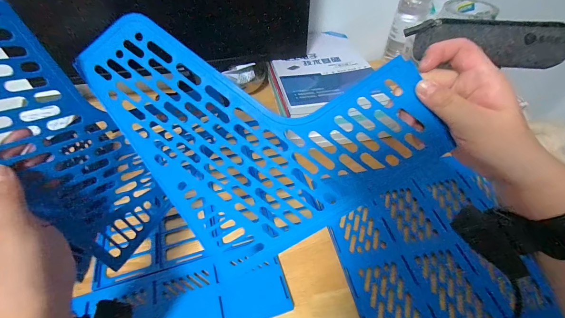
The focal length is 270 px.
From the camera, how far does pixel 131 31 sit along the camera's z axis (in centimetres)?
23.7

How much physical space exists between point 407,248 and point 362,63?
1.150ft

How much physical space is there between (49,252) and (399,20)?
26.71 inches

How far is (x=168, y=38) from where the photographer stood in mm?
237

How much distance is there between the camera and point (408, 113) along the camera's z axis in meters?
0.237

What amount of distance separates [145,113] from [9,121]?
3.79 inches

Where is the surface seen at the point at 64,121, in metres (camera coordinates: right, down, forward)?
(-0.194, -0.033, 0.231)

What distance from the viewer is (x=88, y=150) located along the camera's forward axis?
0.252 meters

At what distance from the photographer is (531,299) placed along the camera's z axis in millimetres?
268

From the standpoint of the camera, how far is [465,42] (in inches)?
8.47

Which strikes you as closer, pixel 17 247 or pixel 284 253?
pixel 17 247

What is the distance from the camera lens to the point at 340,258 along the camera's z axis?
1.226ft

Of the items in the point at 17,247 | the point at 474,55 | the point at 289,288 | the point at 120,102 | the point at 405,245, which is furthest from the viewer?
the point at 405,245

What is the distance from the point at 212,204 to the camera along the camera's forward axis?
0.261 meters

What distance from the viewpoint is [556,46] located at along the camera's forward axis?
41.6cm

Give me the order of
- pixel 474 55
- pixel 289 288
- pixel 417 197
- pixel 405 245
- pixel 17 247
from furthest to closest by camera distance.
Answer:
1. pixel 417 197
2. pixel 405 245
3. pixel 289 288
4. pixel 474 55
5. pixel 17 247

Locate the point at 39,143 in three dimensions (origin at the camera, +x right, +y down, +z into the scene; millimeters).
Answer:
(-205, -13, 218)

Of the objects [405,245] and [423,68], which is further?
[405,245]

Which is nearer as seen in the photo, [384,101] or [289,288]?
[384,101]

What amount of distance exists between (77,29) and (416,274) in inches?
27.52

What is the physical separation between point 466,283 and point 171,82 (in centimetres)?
41.6

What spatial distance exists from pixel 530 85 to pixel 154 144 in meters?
1.448

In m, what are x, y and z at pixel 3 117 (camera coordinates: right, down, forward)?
(-0.213, -0.032, 0.195)
